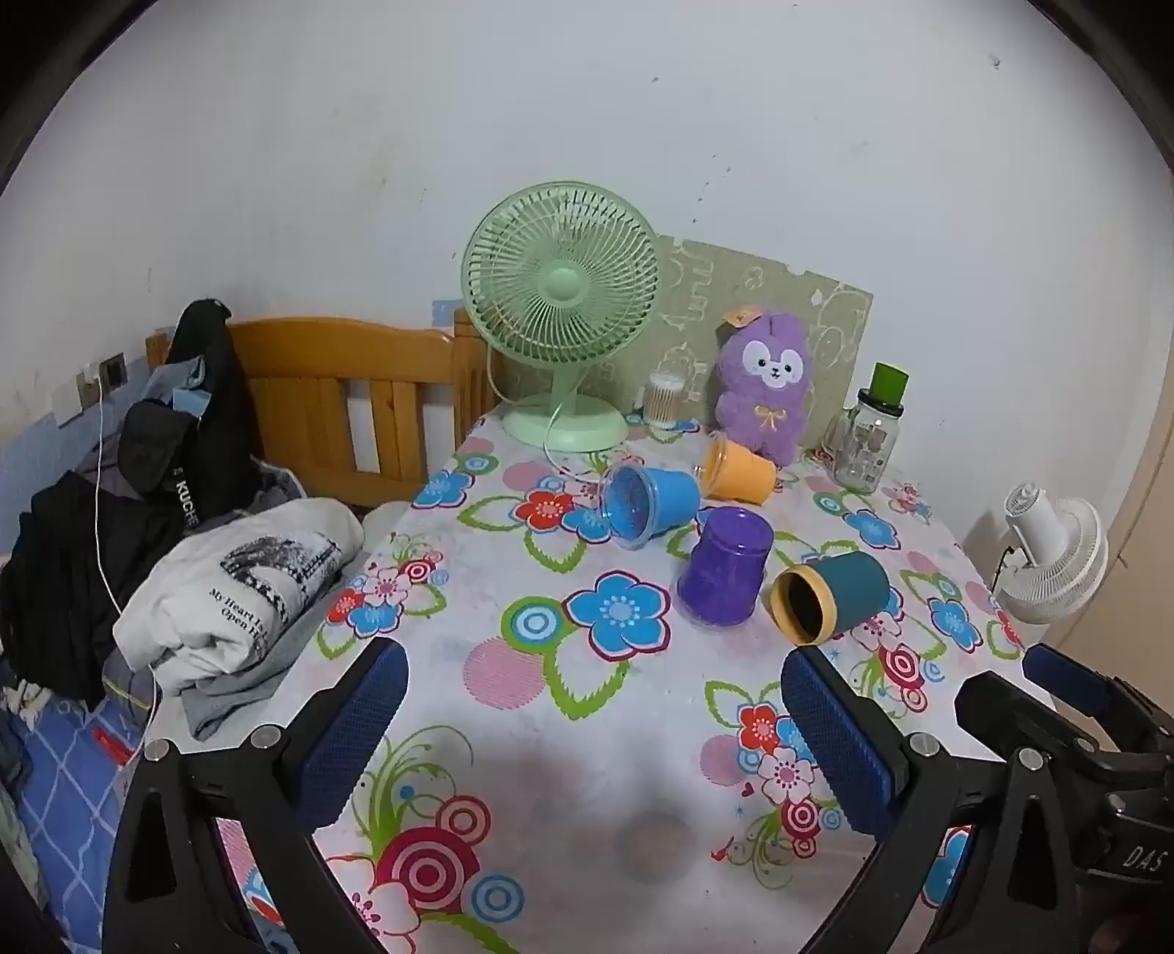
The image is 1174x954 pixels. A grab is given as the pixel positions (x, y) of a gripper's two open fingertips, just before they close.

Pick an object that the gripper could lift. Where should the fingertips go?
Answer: [[683, 544], [774, 578]]

